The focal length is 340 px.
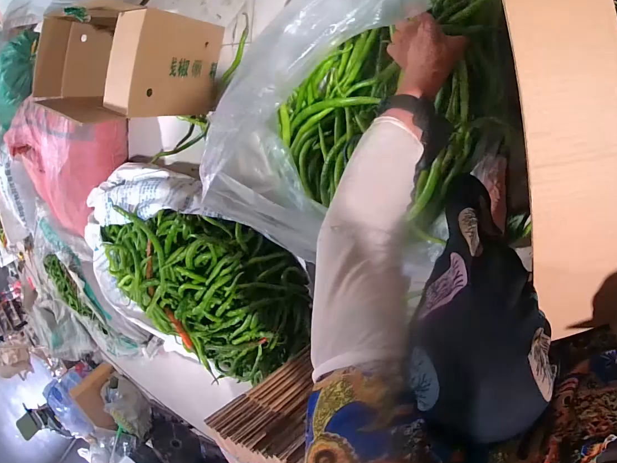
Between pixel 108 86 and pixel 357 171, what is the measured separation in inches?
20.89

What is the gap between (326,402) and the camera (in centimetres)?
21.2

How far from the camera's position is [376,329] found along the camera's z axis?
0.235 meters

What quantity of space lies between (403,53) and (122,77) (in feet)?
1.580

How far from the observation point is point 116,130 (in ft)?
2.685

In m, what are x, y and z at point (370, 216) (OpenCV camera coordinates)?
(0.055, -0.013, 0.301)

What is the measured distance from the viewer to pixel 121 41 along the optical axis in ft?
1.604

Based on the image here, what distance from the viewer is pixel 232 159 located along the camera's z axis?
2.207 ft

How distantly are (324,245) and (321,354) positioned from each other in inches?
3.77

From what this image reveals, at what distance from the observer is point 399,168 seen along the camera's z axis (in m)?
0.310

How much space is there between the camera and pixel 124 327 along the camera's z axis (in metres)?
1.002

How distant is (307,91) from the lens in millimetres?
553

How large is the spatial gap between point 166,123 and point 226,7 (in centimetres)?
34.1

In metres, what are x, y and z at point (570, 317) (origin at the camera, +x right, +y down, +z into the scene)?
(0.230, 0.091, 0.239)

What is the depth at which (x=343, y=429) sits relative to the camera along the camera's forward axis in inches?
7.74

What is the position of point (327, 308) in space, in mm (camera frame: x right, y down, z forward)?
(13, 60, 266)
